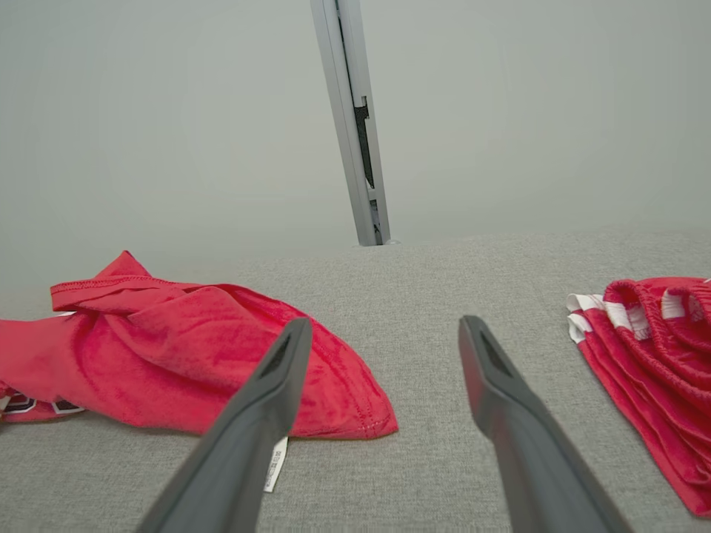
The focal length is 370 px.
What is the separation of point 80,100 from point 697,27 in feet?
3.31

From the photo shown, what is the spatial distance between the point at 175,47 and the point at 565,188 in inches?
27.45

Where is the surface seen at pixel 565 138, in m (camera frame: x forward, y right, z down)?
(0.610, 0.355, -0.218)

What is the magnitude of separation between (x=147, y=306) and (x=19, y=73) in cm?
69.8

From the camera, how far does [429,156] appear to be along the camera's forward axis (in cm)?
66.1

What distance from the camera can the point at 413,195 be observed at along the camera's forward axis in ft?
2.29

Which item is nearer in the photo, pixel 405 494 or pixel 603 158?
pixel 405 494

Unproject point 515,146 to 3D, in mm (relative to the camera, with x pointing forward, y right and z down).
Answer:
(629, 276, -208)

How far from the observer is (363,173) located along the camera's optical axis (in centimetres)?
69.9

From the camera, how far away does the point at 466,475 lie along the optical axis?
0.17 meters

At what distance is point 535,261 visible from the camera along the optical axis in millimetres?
341

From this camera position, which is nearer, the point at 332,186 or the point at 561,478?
the point at 561,478

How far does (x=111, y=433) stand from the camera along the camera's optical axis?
0.783 feet

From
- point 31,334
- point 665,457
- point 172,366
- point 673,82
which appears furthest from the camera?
point 673,82

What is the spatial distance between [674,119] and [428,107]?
405mm

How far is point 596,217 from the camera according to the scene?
654 mm

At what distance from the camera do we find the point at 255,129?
67.2 centimetres

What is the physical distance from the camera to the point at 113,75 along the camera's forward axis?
2.145ft

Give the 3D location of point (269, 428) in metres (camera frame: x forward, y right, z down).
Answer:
(0.078, -0.019, 0.035)

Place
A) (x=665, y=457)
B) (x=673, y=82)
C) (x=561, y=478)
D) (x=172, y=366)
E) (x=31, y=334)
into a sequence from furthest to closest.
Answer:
(x=673, y=82) → (x=31, y=334) → (x=172, y=366) → (x=665, y=457) → (x=561, y=478)

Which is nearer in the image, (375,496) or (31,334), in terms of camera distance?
(375,496)

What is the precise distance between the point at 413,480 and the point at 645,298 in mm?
178

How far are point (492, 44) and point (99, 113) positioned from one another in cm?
67.5
